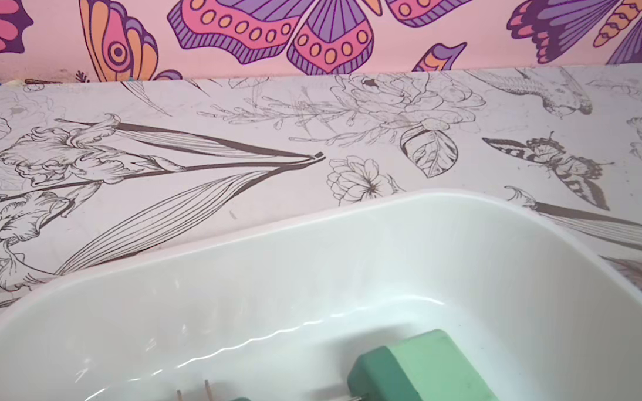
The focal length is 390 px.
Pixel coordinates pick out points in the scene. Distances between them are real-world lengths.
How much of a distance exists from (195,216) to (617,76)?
487mm

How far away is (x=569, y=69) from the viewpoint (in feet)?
1.70

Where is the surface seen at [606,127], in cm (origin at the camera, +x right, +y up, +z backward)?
(24.6, 5.6, -42.7)

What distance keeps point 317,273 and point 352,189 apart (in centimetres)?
11.6

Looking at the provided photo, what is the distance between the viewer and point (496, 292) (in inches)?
8.42

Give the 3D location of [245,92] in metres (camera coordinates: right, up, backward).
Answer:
(-0.075, 0.095, -0.383)

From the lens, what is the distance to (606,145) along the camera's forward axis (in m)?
0.40

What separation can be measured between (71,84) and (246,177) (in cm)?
21.4

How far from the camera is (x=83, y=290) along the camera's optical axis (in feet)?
0.45

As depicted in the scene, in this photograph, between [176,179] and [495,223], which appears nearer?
[495,223]

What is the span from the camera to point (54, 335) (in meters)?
0.13

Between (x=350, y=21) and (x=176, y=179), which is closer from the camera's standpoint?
(x=176, y=179)

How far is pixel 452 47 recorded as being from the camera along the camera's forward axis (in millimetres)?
500

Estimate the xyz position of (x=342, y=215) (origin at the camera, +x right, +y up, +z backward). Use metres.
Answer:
(0.008, -0.007, -0.185)

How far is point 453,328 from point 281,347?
0.09m

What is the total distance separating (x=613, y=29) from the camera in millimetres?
543

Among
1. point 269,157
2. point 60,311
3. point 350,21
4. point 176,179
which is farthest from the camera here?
point 350,21

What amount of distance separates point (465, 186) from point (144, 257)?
0.828 ft

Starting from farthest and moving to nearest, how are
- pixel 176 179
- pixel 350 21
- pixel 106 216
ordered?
pixel 350 21 > pixel 176 179 > pixel 106 216

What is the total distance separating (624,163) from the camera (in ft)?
1.26

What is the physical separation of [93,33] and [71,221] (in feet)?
0.74

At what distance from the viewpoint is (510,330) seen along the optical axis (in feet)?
0.69
